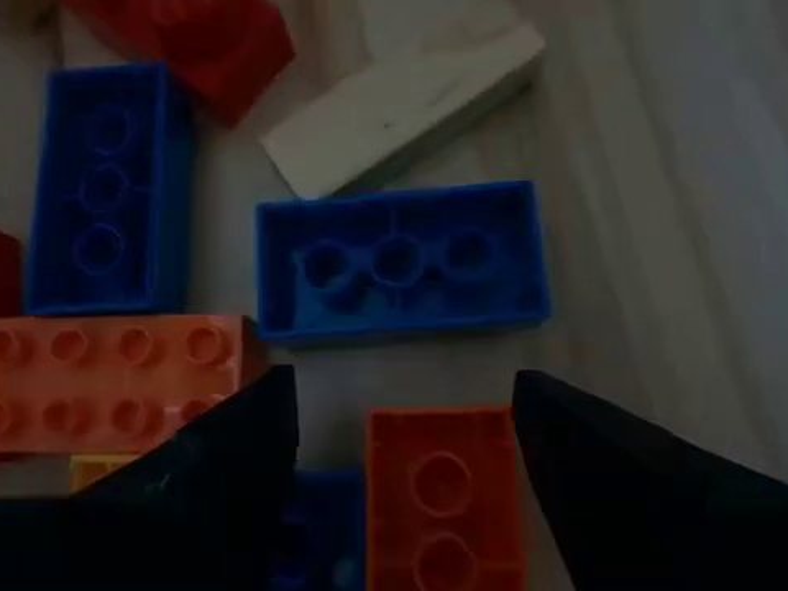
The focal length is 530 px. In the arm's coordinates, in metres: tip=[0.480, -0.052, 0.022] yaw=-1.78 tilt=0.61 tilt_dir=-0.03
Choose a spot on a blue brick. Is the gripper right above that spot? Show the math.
Blue brick: at (398, 260)
Where the gripper would land: (417, 393)
Gap right in the image ~ -0.004 m
Gap up in the image ~ 0.029 m
Image right, in the arm's axes = (cos(yaw), sin(yaw)) = (cos(-1.78), sin(-1.78)) = (-0.208, -0.978)
Image up, in the arm's axes = (-sin(yaw), cos(yaw)) = (0.978, -0.208)
Move = gap right * image right + gap up * image up = -0.004 * (-0.208, -0.978) + 0.029 * (0.978, -0.208) = (0.029, -0.002) m
Goal = tip + move = (0.480, -0.052) + (0.029, -0.002) = (0.509, -0.054) m
Distance to move = sqrt(0.029**2 + (-0.002)**2) = 0.029 m
Lined up (within 0.02 m)? 0.029 >= 0.02, so no
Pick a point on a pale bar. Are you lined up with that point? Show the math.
Pale bar: at (398, 99)
Where the gripper would land: (417, 393)
Gap right in the image ~ -0.003 m
Gap up in the image ~ 0.073 m
Image right, in the arm's axes = (cos(yaw), sin(yaw)) = (cos(-1.78), sin(-1.78)) = (-0.208, -0.978)
Image up, in the arm's axes = (-sin(yaw), cos(yaw)) = (0.978, -0.208)
Move = gap right * image right + gap up * image up = -0.003 * (-0.208, -0.978) + 0.073 * (0.978, -0.208) = (0.072, -0.012) m
Goal = tip + move = (0.480, -0.052) + (0.072, -0.012) = (0.552, -0.064) m
Distance to move = sqrt(0.072**2 + (-0.012)**2) = 0.073 m
Lined up (within 0.02 m)? 0.073 >= 0.02, so no
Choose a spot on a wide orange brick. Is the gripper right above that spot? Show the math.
Wide orange brick: at (109, 383)
Where the gripper would land: (417, 393)
Gap right in the image ~ -0.070 m
Gap up in the image ~ 0.001 m
Image right, in the arm's axes = (cos(yaw), sin(yaw)) = (cos(-1.78), sin(-1.78)) = (-0.208, -0.978)
Image up, in the arm's axes = (-sin(yaw), cos(yaw)) = (0.978, -0.208)
Move = gap right * image right + gap up * image up = -0.070 * (-0.208, -0.978) + 0.001 * (0.978, -0.208) = (0.016, 0.068) m
Goal = tip + move = (0.480, -0.052) + (0.016, 0.068) = (0.496, 0.016) m
Distance to move = sqrt(0.016**2 + 0.068**2) = 0.070 m
Lined up (within 0.02 m)? 0.070 >= 0.02, so no
